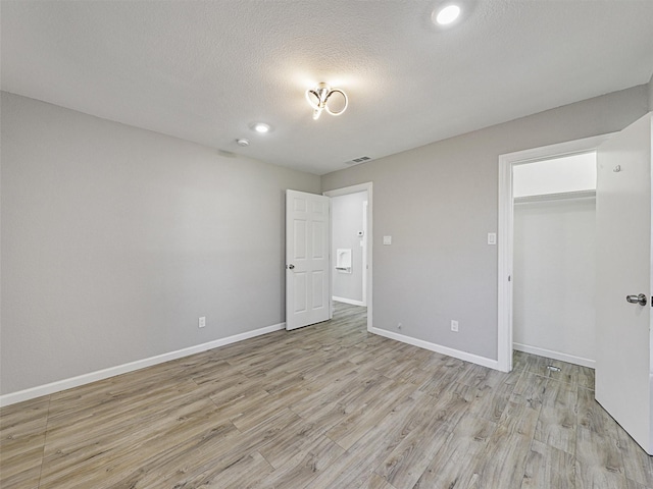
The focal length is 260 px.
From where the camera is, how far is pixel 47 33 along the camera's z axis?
1557 mm

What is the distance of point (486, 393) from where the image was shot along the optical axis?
2305mm

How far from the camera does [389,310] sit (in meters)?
3.71

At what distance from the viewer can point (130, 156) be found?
2.75m

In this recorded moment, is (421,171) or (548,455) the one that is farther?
(421,171)

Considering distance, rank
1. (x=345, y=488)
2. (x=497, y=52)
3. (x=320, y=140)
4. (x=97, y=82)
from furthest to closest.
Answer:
(x=320, y=140), (x=97, y=82), (x=497, y=52), (x=345, y=488)

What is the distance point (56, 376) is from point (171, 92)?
2679mm

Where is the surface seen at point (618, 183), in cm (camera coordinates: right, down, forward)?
(214, -44, 193)

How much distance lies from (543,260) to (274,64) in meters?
3.41

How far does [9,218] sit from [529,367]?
16.4 feet

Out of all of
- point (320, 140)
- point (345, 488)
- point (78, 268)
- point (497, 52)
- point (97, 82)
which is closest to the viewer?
point (345, 488)

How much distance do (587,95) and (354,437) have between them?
3285 mm

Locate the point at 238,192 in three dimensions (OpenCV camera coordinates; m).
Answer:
(-1.21, -0.72, 3.62)

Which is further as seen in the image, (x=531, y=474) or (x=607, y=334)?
(x=607, y=334)

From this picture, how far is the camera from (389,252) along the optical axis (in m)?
3.73

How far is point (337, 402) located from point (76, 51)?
3109 mm

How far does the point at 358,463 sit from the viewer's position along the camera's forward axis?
5.16ft

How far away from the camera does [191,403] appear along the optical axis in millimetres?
2168

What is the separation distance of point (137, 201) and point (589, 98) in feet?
14.3

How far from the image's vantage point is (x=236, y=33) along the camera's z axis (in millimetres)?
1564

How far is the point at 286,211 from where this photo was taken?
405 centimetres

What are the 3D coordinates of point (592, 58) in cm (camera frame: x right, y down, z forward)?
(179, -125, 177)

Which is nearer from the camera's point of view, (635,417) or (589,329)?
(635,417)
